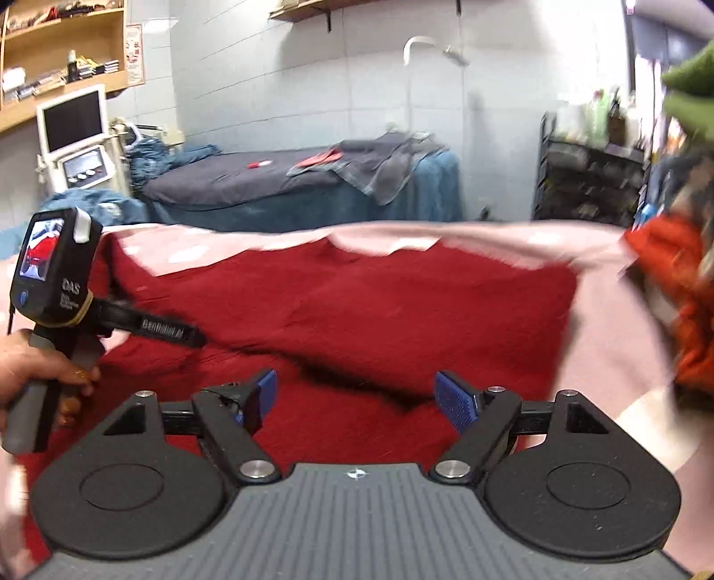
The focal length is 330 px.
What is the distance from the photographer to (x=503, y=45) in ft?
3.413

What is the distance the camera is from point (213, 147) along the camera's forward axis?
6.783 ft

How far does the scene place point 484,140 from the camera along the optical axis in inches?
51.51

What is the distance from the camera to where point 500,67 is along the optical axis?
1103 mm

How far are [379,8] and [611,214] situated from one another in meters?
1.393

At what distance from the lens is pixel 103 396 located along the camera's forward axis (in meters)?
0.234

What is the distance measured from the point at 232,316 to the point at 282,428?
154 millimetres

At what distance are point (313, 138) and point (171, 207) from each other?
86.8 centimetres

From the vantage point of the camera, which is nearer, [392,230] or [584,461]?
[584,461]

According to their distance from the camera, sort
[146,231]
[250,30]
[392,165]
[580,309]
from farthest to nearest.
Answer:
[250,30], [392,165], [146,231], [580,309]

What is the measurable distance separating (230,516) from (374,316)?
0.775 ft

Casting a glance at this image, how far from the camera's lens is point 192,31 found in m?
1.755

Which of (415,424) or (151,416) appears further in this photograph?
(415,424)

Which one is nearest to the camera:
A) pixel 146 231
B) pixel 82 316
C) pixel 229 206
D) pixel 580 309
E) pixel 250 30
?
pixel 82 316

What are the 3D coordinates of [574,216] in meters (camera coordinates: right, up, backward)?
(0.651, 0.230, -0.839)

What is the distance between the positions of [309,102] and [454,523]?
6.438 feet

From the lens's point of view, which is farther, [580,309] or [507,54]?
[507,54]

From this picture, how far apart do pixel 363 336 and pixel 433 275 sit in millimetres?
102

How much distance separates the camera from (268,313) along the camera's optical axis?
324 millimetres

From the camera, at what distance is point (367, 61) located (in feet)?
4.536

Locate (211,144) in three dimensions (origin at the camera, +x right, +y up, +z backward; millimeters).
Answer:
(-1086, 1098, -2146)

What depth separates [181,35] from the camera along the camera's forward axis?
1818mm

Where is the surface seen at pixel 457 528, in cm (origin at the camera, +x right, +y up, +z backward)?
(1.5, -3.7, -4.1)
